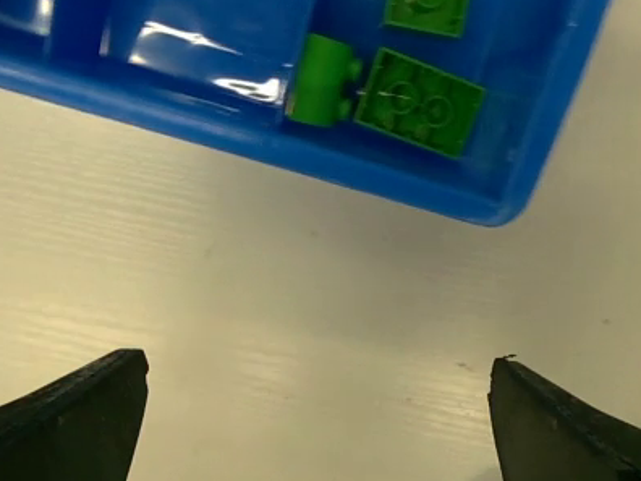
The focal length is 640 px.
Could you estimate how far the point at 75,219 is from the camera, in centimetres?
=> 30.4
How far off is the point at 109,402 from whoever took this picture, in centimetres?
=> 12.7
depth from camera for the point at 353,371
(Unit: centimetres)
=> 32.7
Depth difference? the point at 499,292 vs. the point at 106,20. (Unit: centimetres)
=> 4.3
Give me the range from the camera to the point at 429,41. (Unit: centimetres)
=> 28.3
Tell me the distance from the viewpoint to the point at 512,336. (Unit: centimetres)
=> 32.4
